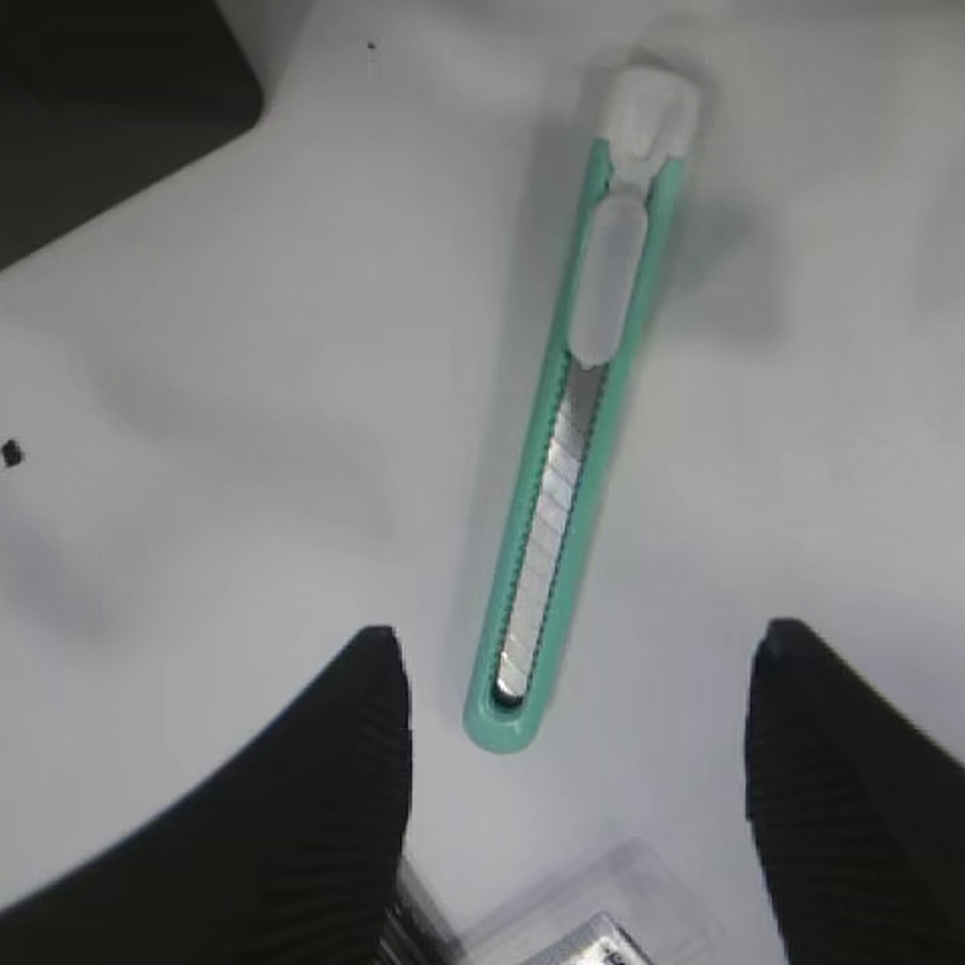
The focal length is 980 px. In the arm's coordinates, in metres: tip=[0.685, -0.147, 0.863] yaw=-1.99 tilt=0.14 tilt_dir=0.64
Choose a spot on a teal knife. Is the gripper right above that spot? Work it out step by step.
Teal knife: at (573, 423)
Spot straight below the gripper: (605, 465)
Gap right in the image ≈ -0.006 m
Gap up in the image ≈ 0.008 m
Image right, in the arm's axes = (cos(yaw), sin(yaw)) = (cos(-1.99), sin(-1.99)) = (-0.407, -0.913)
Image up, in the arm's axes = (-sin(yaw), cos(yaw)) = (0.913, -0.407)
Move = gap right × image right + gap up × image up = -0.006 × (-0.407, -0.913) + 0.008 × (0.913, -0.407) = (0.010, 0.002) m
New position = tip + move = (0.685, -0.147) + (0.010, 0.002) = (0.695, -0.145) m
Distance to move = √(0.010² + 0.002²) = 0.010 m
Lined up (within 0.02 m)? 0.010 < 0.02, so yes
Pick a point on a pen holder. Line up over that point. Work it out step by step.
Pen holder: at (77, 119)
Spot straight below the gripper: (605, 465)
Gap right in the image ≈ -0.068 m
Gap up in the image ≈ 0.060 m
Image right, in the arm's axes = (cos(yaw), sin(yaw)) = (cos(-1.99), sin(-1.99)) = (-0.407, -0.913)
Image up, in the arm's axes = (-sin(yaw), cos(yaw)) = (0.913, -0.407)
Move = gap right × image right + gap up × image up = -0.068 × (-0.407, -0.913) + 0.060 × (0.913, -0.407) = (0.082, 0.038) m
New position = tip + move = (0.685, -0.147) + (0.082, 0.038) = (0.767, -0.109) m
Distance to move = √(0.082² + 0.038²) = 0.090 m
Already lined up (within 0.02 m)? 0.090 ≥ 0.02, so no
